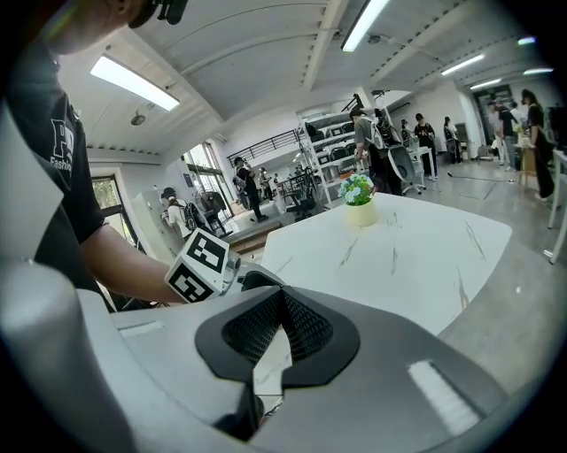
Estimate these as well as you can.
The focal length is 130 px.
The spot at pixel (219,203) is how far from the camera in m?
4.00 meters.
quick q: the spot at pixel (259,261) under 3 meters from the cam?
Yes.
am i right that the spot at pixel (301,243) is further from camera than the spot at pixel (248,260)
No.
What is the distance between the camera and the spot at pixel (322,249) in m?
0.43 meters.
i need the depth for the spot at pixel (173,246)
(in m)
1.89 meters.
Measure the straight-line distance from the spot at pixel (259,261) to the spot at pixel (322,249). (in m)
1.76 meters.
